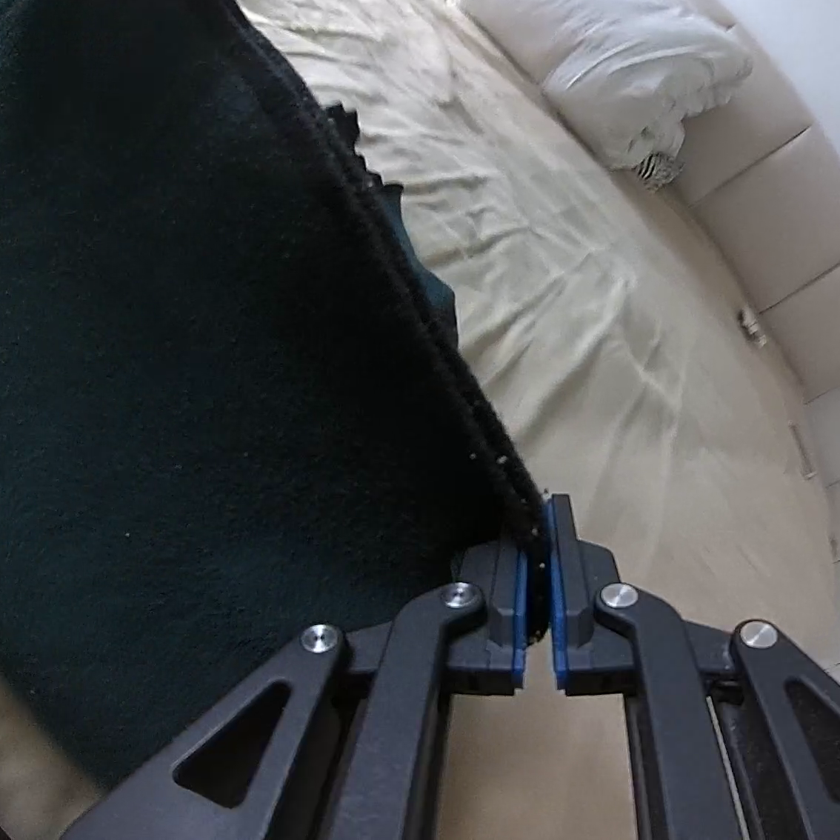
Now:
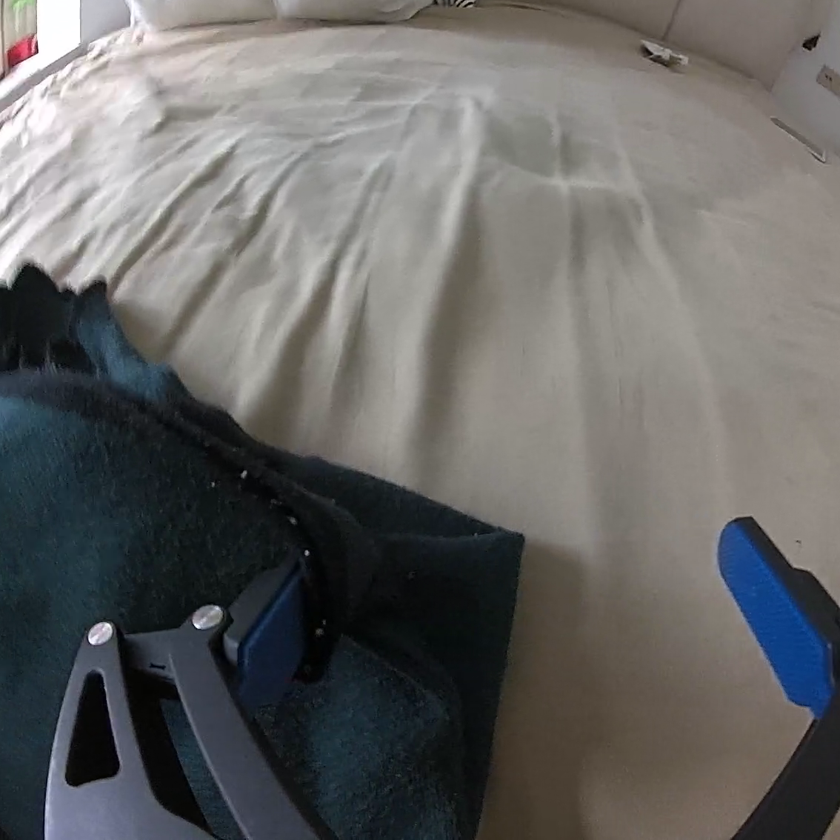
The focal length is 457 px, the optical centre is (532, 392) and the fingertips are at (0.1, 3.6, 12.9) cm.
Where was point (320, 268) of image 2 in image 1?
[507, 312]
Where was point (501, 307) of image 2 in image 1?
[582, 413]
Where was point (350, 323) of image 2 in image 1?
[512, 357]
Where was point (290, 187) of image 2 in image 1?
[509, 243]
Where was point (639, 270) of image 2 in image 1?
[653, 450]
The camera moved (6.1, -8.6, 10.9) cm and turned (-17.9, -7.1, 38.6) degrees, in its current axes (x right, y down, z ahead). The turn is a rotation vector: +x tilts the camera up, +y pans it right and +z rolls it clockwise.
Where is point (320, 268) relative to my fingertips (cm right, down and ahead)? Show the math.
Match in image 1: (507, 312)
Lens distortion: too large to triangulate
Estimated depth ≈ 21.7 cm
Right of the camera ≈ -11.2 cm
Down from the camera ≈ -6.6 cm
From the fingertips = (right, down, depth) - fingertips = (-11.2, -6.6, 21.7) - (0.1, 3.6, 12.9) = (-11.3, -10.2, 8.8) cm
Between the fingers? no
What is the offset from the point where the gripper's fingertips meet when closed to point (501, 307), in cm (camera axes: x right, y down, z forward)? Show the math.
Match in image 1: (582, 413)
Lens distortion: small
Without the rotation = (582, 413) rotated by (17.9, 7.1, -38.6) degrees = (594, 219)
Shift in x = 594 - 501 = 93 px
Pixels from centre = 594 - 532 = 62 px
Depth = (focal length * move right - pixels from centre * move ahead) / shift = (457 * 6.1 - 62 * 10.9) / 93 = (2787.7 - 675.8) / 93 = 2111.9 / 93 = 22.7 cm
Right of the camera = (x - centre x) * depth / focal length = (501 - 532) * 22.7 / 457 = -1.5 cm
Down from the camera = (y - centre y) * depth / focal length = (307 - 392) * 22.7 / 457 = -4.2 cm
From the fingertips = (right, down, depth) - fingertips = (-1.5, -4.2, 22.7) - (0.1, 3.6, 12.9) = (-1.6, -7.8, 9.8) cm
Between the fingers? no
